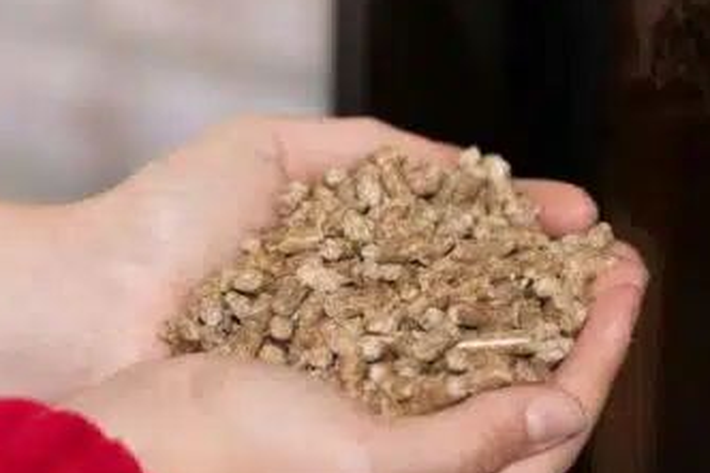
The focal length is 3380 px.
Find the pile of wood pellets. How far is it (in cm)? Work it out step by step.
Pixel: (403, 283)
Edges: (189, 300), (612, 262)
Size in the image = sqrt((612 - 189)^2 + (300 - 262)^2) = 425 px
Physical size: about 12.0 cm
Distance = focal length * physical size / size in the image = 3380 * 12.0 / 425 = 95.4 cm
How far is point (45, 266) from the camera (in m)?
0.97
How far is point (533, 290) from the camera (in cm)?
95.5
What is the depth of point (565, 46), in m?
1.04
